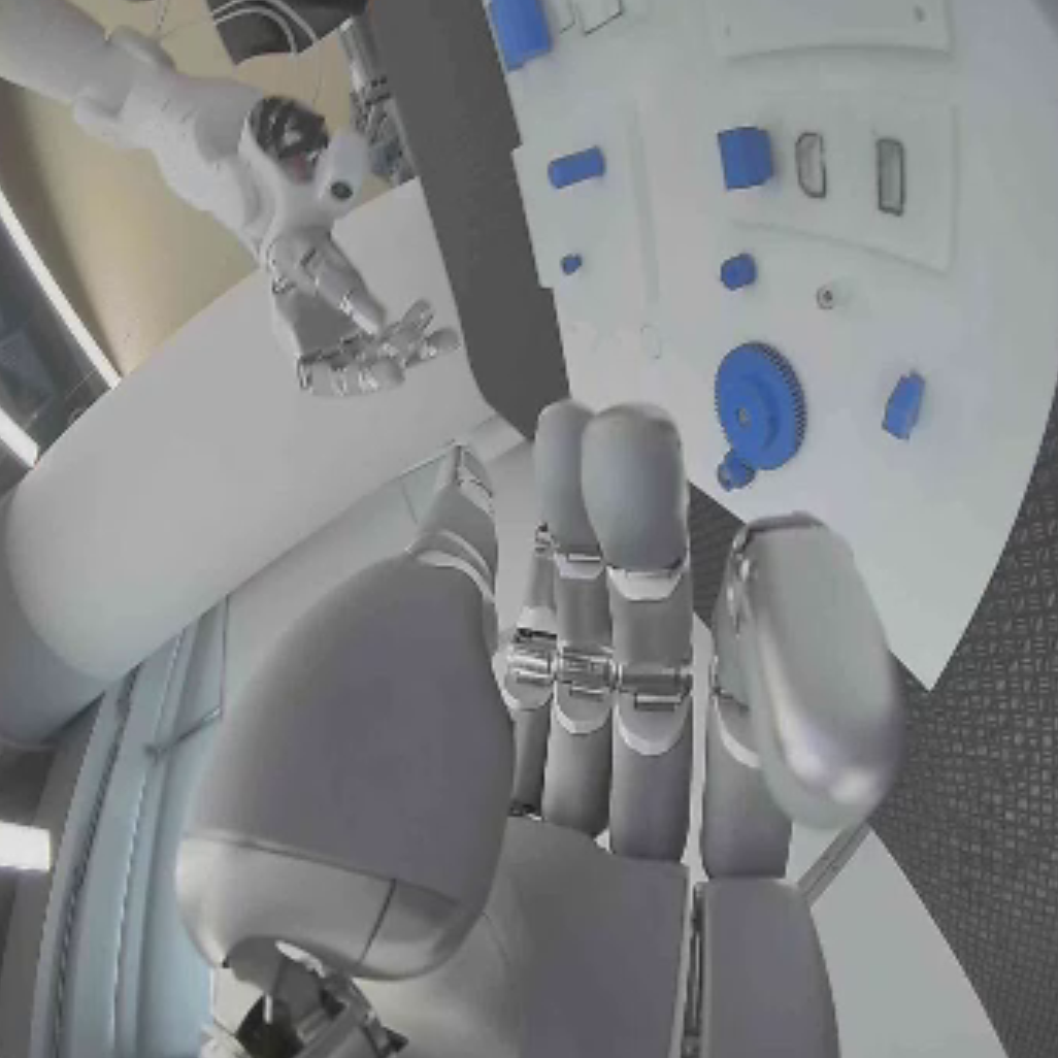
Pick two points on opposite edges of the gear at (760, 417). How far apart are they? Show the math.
True span ≈ 6.0 cm
Edge pixels: (758, 341), (763, 471)
Span in the image = √((763 − 758)² + (471 − 341)²) = 130 px
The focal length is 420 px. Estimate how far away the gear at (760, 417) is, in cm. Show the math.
Distance = focal length × true span ÷ span in the image = 420 × 6.0 ÷ 130 = 19.4 cm
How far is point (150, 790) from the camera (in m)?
1.394
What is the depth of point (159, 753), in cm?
150.9
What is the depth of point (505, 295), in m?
0.486
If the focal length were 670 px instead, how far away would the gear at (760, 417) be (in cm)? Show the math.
Distance = focal length × true span ÷ span in the image = 670 × 6.0 ÷ 130 = 30.9 cm
